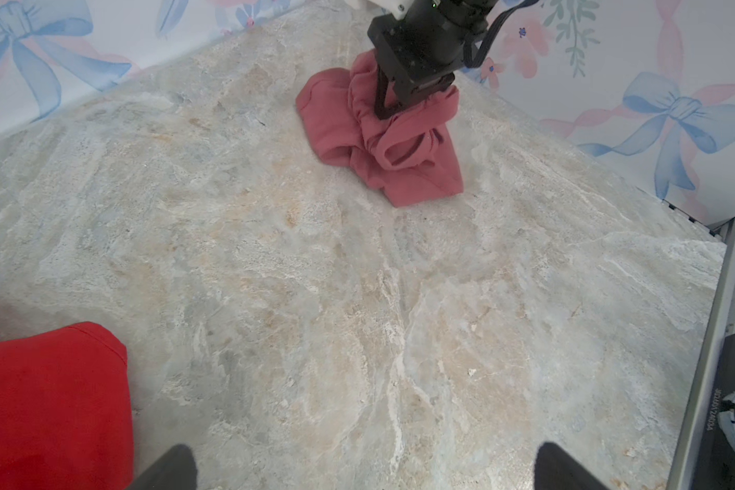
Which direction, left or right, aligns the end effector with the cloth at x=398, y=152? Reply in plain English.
Right, no doubt.

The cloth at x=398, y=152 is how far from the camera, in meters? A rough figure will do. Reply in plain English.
I'd estimate 0.39 m.

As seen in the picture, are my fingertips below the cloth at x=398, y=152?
Yes.

